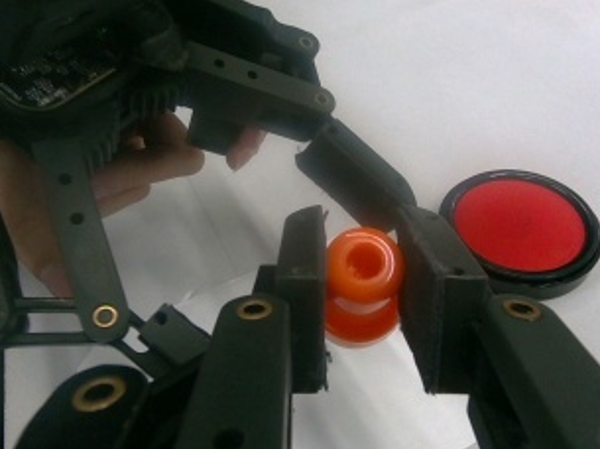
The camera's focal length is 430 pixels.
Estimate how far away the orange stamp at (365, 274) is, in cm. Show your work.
True size ≈ 2.6 cm
Edges: (362, 346), (367, 228)
Size in the image = √((367 − 362)² + (346 − 228)²) = 118 px
Distance from the camera = focal length × true size ÷ size in the image = 430 × 2.6 ÷ 118 = 9.5 cm
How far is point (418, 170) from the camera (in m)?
0.241
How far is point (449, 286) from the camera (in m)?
0.073
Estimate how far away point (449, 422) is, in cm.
15.1
